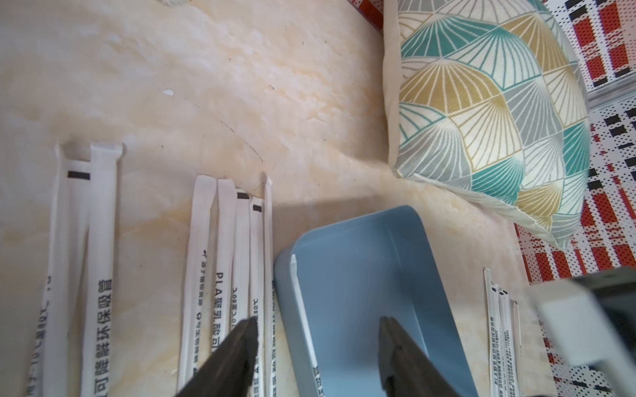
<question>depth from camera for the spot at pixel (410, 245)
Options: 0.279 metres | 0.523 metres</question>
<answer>0.279 metres</answer>
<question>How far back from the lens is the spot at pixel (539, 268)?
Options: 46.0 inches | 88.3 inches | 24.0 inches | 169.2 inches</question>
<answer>24.0 inches</answer>
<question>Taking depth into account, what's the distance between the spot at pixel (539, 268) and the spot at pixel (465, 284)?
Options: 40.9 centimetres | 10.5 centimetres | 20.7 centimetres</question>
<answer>40.9 centimetres</answer>
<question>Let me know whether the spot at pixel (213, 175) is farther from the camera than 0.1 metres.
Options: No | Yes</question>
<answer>Yes</answer>
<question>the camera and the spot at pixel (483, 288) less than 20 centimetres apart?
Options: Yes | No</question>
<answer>No</answer>
